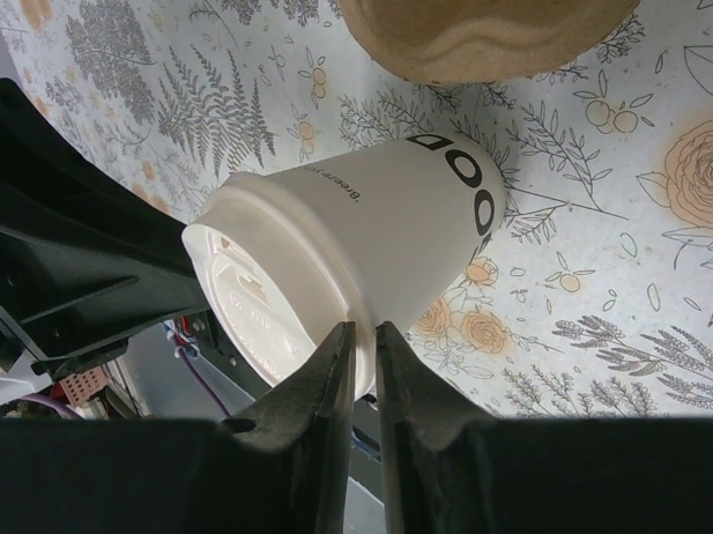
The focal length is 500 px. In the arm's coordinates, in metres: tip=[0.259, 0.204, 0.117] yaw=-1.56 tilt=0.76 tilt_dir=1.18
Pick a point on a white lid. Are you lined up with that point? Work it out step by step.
White lid: pixel (279, 297)
Where the gripper would land, going straight down: (405, 293)
Gap right in the image ≈ -0.021 m
Gap up in the image ≈ 0.008 m
Image right, in the arm's axes = (cos(yaw), sin(yaw)) = (cos(-1.56), sin(-1.56)) = (0.011, -1.000)
Image up, in the arm's axes = (-sin(yaw), cos(yaw)) = (1.000, 0.011)
Move = gap right × image right + gap up × image up = -0.021 × (0.011, -1.000) + 0.008 × (1.000, 0.011) = (0.008, 0.021) m
New position = tip + move = (0.259, 0.204) + (0.008, 0.021) = (0.267, 0.225) m
Distance to move = √(0.008² + 0.021²) = 0.022 m
Lined up (within 0.02 m)? 0.022 ≥ 0.02, so no
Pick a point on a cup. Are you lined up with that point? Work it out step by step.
Cup: pixel (331, 242)
Where the gripper would land, going straight down: (405, 293)
Gap right in the image ≈ -0.014 m
Gap up in the image ≈ 0.023 m
Image right, in the arm's axes = (cos(yaw), sin(yaw)) = (cos(-1.56), sin(-1.56)) = (0.011, -1.000)
Image up, in the arm's axes = (-sin(yaw), cos(yaw)) = (1.000, 0.011)
Move = gap right × image right + gap up × image up = -0.014 × (0.011, -1.000) + 0.023 × (1.000, 0.011) = (0.023, 0.014) m
New position = tip + move = (0.259, 0.204) + (0.023, 0.014) = (0.282, 0.218) m
Distance to move = √(0.023² + 0.014²) = 0.027 m
Lined up (within 0.02 m)? 0.027 ≥ 0.02, so no
